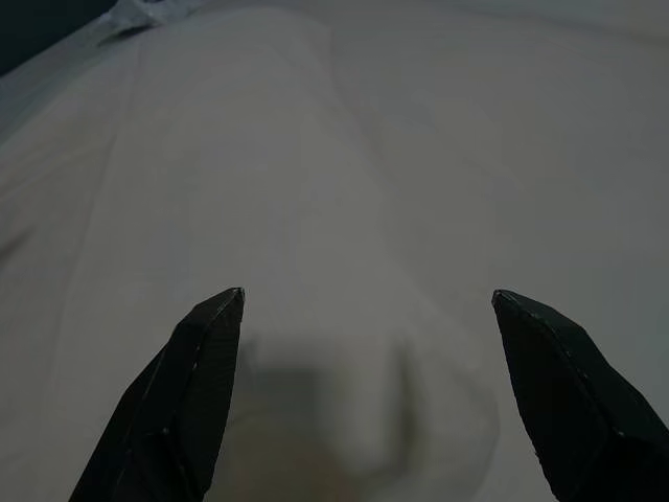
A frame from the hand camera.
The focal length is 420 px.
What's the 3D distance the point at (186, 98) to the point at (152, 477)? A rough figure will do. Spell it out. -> fourteen inches
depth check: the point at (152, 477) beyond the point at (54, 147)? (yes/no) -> no
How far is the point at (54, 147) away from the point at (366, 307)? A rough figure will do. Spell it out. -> twelve inches
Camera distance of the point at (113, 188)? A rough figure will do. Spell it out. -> twelve inches
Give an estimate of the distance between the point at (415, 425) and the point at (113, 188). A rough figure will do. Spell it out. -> ten inches
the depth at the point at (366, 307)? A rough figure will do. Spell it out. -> nine inches
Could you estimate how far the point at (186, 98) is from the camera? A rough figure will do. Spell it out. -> fifteen inches
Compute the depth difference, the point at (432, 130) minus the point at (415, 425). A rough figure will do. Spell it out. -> eleven inches
